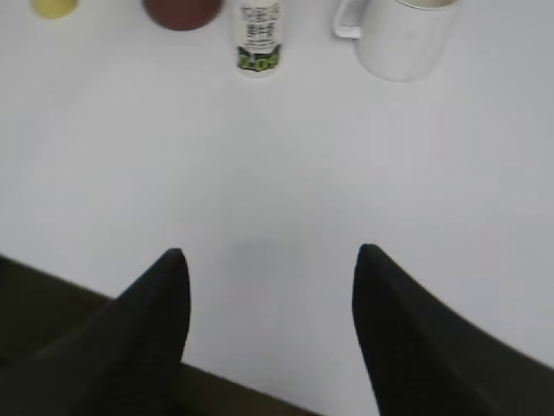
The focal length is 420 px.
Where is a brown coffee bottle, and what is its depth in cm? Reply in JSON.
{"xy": [177, 15], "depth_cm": 43.7}
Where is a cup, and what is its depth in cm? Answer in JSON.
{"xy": [401, 35], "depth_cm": 38.1}
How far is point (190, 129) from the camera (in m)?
0.397
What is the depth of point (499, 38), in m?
0.456
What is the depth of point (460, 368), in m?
0.065
